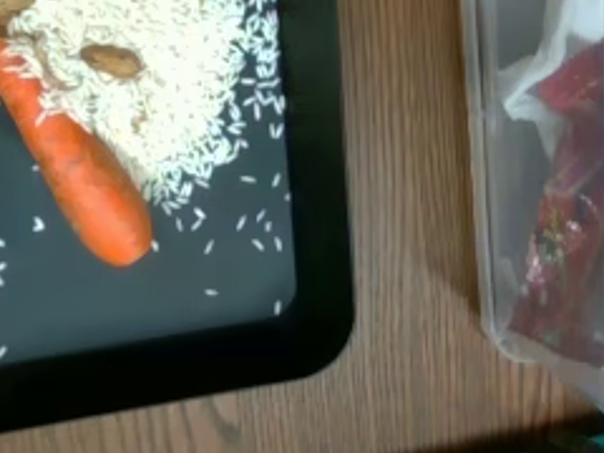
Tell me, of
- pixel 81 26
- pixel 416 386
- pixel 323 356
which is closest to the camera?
pixel 81 26

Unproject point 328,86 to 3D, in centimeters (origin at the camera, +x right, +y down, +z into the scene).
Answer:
(1.0, -5.8, 34.6)

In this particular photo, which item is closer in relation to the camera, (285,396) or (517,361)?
(285,396)

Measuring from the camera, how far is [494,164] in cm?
37.7

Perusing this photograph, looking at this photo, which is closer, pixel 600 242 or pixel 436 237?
pixel 600 242

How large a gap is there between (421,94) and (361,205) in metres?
0.05

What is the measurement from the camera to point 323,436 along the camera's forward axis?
0.39 metres

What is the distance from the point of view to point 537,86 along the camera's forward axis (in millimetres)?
351

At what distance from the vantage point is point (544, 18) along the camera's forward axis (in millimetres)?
340

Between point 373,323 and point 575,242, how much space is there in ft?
0.30

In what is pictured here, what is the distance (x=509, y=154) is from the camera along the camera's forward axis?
0.37 m

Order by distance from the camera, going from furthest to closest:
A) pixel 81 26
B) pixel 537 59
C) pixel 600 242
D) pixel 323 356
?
1. pixel 323 356
2. pixel 537 59
3. pixel 600 242
4. pixel 81 26

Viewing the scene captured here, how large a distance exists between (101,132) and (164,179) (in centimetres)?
3.7

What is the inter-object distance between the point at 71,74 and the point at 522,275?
0.698 feet

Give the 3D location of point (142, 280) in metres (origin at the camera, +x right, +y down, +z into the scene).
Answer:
(-0.067, 0.023, 0.339)

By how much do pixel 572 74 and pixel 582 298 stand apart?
0.282 ft

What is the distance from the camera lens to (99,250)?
0.31 meters

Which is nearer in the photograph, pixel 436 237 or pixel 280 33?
pixel 280 33

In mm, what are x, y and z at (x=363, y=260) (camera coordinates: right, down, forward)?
(25, 14, 375)

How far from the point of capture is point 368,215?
370 millimetres

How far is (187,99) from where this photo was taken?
321 millimetres

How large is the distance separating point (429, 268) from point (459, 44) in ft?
0.33

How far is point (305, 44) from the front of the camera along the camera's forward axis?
0.34 m
